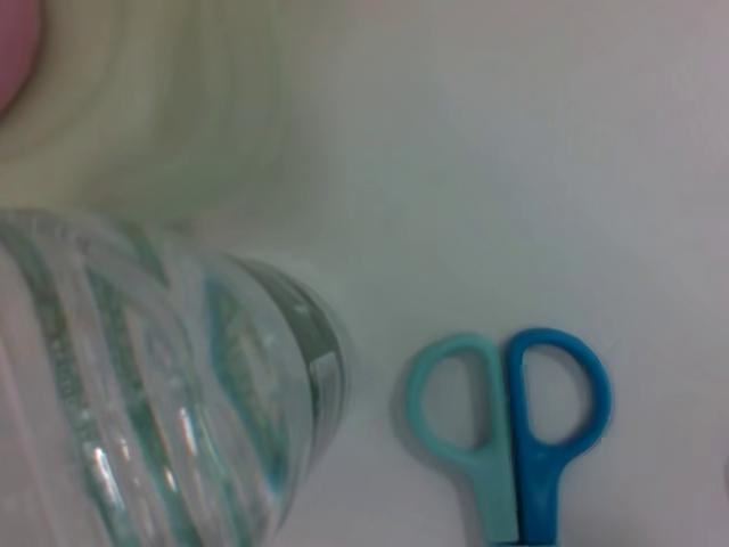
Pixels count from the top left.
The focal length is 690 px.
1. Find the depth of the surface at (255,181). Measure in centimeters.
20.6 centimeters
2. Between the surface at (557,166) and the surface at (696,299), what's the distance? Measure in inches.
2.1 inches
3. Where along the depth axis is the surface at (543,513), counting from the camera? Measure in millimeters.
189 millimeters
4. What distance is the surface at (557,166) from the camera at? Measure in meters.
0.198 meters
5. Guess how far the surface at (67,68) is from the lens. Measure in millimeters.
210 millimeters
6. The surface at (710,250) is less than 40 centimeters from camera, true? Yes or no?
Yes
